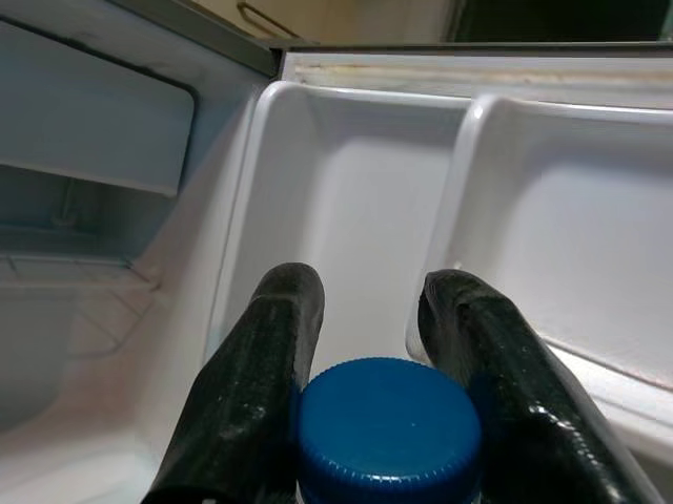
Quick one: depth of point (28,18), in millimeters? 314 mm.
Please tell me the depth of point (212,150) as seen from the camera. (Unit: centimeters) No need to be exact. 40 cm.
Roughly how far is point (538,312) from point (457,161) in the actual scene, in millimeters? 91 mm.
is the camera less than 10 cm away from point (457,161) No.
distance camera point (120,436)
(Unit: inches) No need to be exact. 18 in.
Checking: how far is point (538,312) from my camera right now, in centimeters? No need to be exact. 22 cm.
